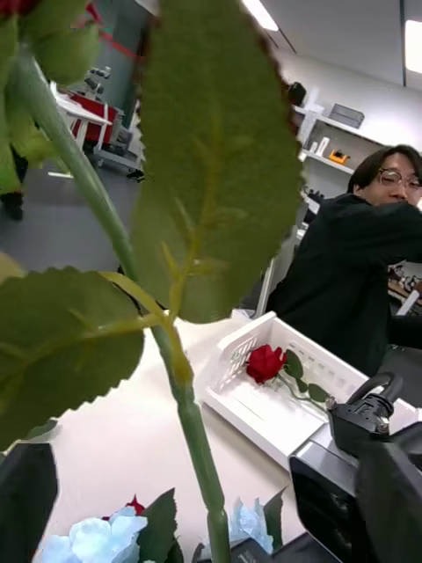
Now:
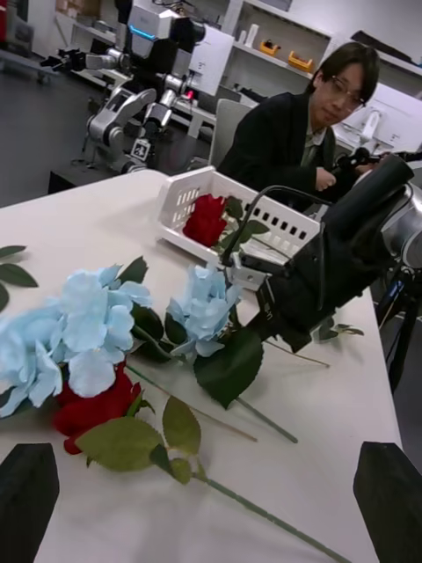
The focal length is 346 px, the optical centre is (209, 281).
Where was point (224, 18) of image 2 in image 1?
[299, 131]
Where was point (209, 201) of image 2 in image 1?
[266, 354]
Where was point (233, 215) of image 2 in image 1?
[292, 374]
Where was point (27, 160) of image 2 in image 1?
[102, 247]
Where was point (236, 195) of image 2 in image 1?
[296, 348]
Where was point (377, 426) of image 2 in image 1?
out of view
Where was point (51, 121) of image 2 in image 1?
[130, 211]
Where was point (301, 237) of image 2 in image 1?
hidden
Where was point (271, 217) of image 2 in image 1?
[334, 378]
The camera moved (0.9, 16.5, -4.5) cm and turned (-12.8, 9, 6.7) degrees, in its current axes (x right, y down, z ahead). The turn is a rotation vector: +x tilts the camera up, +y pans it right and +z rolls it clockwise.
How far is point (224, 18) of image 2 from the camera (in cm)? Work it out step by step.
In image 1: (299, 131)
Lens distortion: too large to triangulate
Depth by eye ≈ 467.0 cm
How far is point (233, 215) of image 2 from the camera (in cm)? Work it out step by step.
In image 1: (292, 374)
Lens distortion: small
Corrected for the turn = (292, 374) rotated by (12.8, -9, -6.7) degrees = (240, 287)
Parallax in y = 287 − 215 = 72 px
Pixels from centre = 287 − 281 = 6 px
Depth = (focal length × move down − pixels from centre × move ahead) ÷ parallax = (346 × 16.5 − 6 × (-4.5)) ÷ 72 = (5709 − (-27)) ÷ 72 = 5736 ÷ 72 = 79.7 cm
